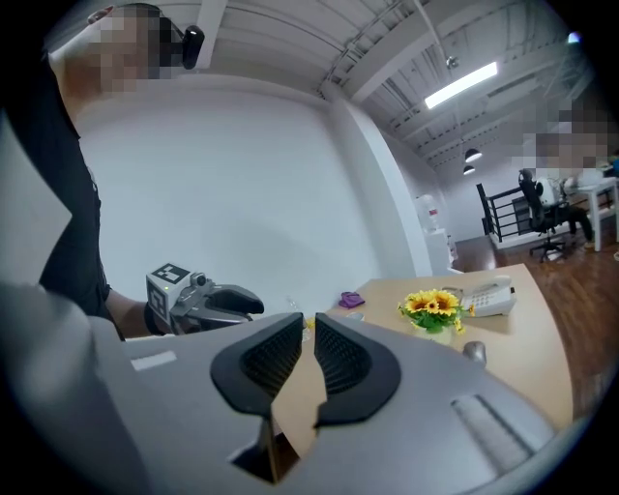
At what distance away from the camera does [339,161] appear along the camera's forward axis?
4.032 ft

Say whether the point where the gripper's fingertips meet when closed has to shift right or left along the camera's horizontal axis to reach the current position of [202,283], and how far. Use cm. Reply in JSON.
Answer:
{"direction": "left", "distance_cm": 18.4}

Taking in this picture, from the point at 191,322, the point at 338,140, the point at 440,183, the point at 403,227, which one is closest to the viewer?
the point at 191,322

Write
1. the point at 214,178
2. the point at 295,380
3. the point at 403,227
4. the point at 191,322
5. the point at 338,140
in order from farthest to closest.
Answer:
1. the point at 338,140
2. the point at 403,227
3. the point at 214,178
4. the point at 295,380
5. the point at 191,322

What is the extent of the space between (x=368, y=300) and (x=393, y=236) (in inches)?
26.37

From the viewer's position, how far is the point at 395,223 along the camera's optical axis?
3.747 feet

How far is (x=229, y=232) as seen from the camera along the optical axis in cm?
64.9

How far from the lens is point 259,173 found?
79.0 centimetres

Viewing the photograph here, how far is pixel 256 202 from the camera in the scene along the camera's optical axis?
0.752 metres

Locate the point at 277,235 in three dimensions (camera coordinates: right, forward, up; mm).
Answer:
(-183, 779, 50)

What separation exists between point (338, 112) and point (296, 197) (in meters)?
1.209

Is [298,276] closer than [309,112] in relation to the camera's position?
Yes

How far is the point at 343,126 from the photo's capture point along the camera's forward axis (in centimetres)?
122.6

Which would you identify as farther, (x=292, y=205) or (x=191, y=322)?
(x=292, y=205)

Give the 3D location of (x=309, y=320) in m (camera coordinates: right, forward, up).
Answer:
(-0.005, 0.740, -0.412)

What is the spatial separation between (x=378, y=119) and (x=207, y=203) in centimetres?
313.3

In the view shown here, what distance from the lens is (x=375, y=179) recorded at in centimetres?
116.9

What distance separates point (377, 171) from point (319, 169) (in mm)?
527

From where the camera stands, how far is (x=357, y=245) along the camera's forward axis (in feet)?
3.641

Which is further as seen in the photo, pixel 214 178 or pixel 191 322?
pixel 214 178

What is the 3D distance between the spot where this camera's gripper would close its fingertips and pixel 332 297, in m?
0.843

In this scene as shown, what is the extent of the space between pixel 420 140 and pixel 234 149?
16.028 feet

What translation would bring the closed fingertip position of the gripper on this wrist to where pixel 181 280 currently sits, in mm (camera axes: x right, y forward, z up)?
(-201, 79, -5)

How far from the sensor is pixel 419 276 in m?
1.121

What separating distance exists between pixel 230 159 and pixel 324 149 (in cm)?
81.2

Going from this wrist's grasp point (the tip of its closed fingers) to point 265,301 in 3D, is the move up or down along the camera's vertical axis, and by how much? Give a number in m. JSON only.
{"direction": "down", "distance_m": 0.227}

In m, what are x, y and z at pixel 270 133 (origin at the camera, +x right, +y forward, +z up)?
(-0.292, 0.886, 0.799)
